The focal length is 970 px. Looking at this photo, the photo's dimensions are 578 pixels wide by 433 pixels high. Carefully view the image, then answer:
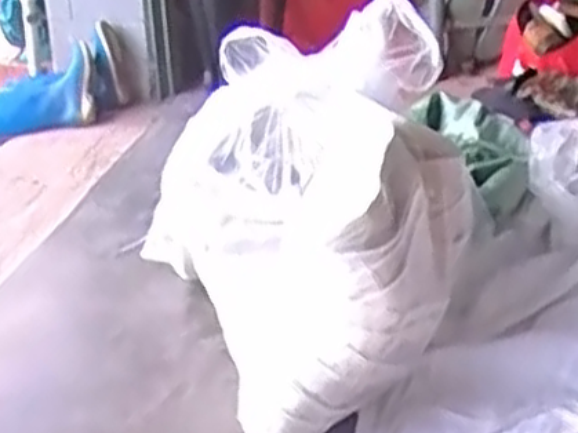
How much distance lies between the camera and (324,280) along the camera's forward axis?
1.233m

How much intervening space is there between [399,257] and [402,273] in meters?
0.023

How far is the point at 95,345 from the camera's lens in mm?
1521

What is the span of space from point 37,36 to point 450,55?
119.2 cm

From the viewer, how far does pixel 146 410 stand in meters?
1.370

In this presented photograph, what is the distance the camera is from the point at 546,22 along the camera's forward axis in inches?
97.85

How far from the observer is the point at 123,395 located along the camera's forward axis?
4.581 feet

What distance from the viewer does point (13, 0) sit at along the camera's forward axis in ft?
9.024

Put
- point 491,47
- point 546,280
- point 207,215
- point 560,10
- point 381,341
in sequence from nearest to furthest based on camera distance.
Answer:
point 381,341, point 207,215, point 546,280, point 560,10, point 491,47

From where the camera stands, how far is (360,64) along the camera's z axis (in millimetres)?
1441

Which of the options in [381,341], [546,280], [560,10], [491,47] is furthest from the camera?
[491,47]

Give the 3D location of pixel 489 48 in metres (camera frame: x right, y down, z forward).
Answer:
(0.571, -0.479, 2.816)

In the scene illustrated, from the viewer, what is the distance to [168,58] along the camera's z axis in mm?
2716

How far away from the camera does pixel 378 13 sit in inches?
57.64

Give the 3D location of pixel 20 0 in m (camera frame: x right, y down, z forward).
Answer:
(-0.754, -0.606, 2.706)

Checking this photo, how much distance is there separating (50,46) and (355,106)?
1566mm

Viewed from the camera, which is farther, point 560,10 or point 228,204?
point 560,10

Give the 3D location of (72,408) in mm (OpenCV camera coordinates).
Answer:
(-310, 275, 1378)

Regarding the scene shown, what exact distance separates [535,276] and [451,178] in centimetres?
39.5

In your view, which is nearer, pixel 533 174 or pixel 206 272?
pixel 206 272

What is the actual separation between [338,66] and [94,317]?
0.575 m

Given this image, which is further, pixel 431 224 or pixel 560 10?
pixel 560 10

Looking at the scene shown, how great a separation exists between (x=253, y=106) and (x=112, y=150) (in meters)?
1.106
